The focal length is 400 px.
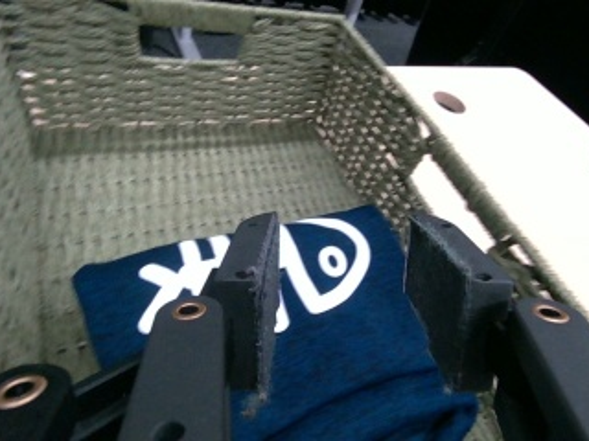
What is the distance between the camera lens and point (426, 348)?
24.0cm

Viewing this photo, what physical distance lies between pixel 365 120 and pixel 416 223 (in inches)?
10.04

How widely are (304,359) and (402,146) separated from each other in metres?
0.169

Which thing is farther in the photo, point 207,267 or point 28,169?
point 28,169

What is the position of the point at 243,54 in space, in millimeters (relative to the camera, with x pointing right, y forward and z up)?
(-42, 339, 141)

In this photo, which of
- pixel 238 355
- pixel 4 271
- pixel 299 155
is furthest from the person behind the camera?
pixel 299 155

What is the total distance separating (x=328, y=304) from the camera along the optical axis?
240 mm

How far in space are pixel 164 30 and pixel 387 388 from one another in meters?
1.838

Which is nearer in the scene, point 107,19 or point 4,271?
point 4,271

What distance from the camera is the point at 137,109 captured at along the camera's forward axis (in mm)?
347

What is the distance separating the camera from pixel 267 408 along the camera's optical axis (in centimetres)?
19.7

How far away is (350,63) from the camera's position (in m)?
0.340

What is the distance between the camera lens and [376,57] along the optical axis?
30.9cm

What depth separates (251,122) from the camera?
1.309 ft

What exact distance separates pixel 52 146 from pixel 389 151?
0.269 metres

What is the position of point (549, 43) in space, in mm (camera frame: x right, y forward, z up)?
(891, 1351, 621)

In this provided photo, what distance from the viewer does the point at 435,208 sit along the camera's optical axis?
0.399 meters
